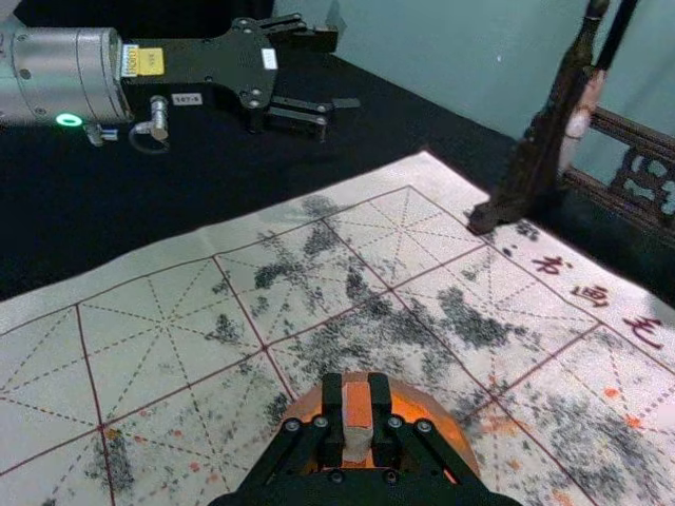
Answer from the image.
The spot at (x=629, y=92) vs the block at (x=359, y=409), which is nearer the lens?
block at (x=359, y=409)
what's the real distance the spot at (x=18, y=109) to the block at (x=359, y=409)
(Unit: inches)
10.0
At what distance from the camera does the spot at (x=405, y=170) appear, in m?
0.418
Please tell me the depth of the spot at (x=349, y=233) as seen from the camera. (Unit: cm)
34.7
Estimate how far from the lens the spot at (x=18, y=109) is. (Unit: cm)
23.8
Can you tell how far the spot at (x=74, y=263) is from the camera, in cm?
31.8
